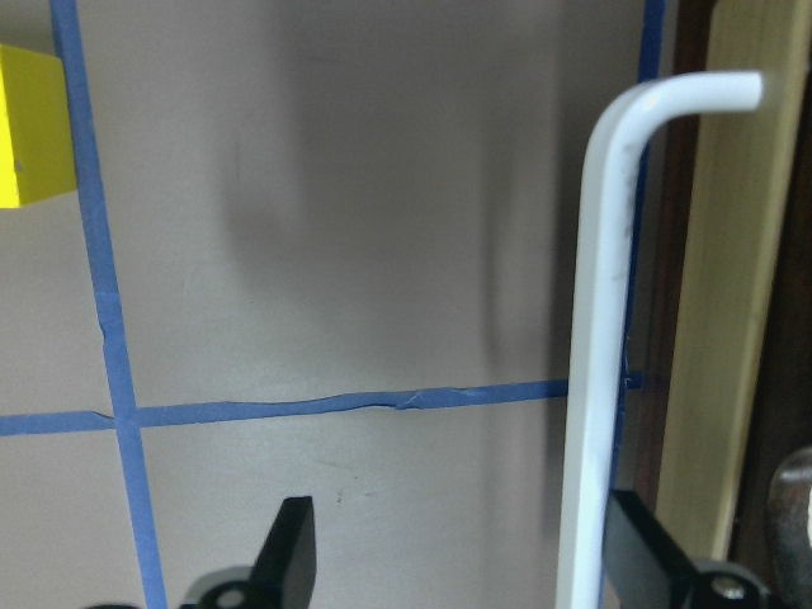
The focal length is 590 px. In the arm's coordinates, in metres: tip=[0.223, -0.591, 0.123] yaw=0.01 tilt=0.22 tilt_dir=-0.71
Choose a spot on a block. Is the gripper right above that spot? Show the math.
Block: at (38, 171)
Where the gripper would land: (391, 359)
Gap right in the picture ≈ -0.128 m
Gap up in the picture ≈ 0.092 m
Picture right, in the arm's axes = (cos(yaw), sin(yaw)) = (cos(0.01), sin(0.01)) = (1.000, 0.010)
Picture up, in the arm's axes = (-sin(yaw), cos(yaw)) = (-0.010, 1.000)
Move = gap right × picture right + gap up × picture up = -0.128 × (1.000, 0.010) + 0.092 × (-0.010, 1.000) = (-0.129, 0.091) m
New position = tip + move = (0.223, -0.591) + (-0.129, 0.091) = (0.094, -0.500) m
Length of the move = √((-0.129)² + 0.091²) = 0.158 m
Lined up (within 0.02 m)? 0.158 ≥ 0.02, so no
